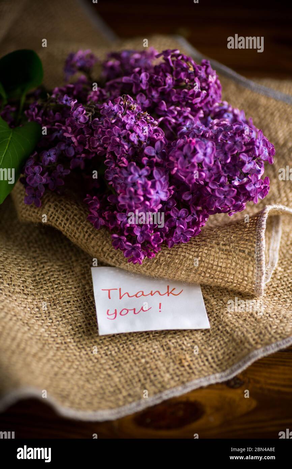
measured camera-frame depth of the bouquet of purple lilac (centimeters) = 48.7
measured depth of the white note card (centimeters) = 54.9
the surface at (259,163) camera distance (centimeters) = 50.8
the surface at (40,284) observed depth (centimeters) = 55.6
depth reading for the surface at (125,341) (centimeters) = 53.1
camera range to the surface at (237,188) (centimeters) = 50.3
